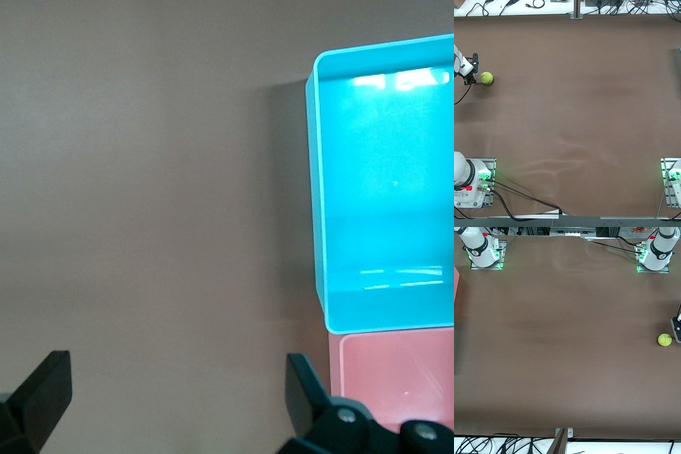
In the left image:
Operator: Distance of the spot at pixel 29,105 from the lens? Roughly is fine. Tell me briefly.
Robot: About 484 mm from the camera.
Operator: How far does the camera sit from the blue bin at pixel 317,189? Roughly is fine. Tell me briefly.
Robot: Estimated at 439 mm.
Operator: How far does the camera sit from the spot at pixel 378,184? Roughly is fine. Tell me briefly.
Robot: Depth: 506 mm.
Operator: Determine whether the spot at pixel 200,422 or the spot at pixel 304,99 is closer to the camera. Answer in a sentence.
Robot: I'd say the spot at pixel 304,99.
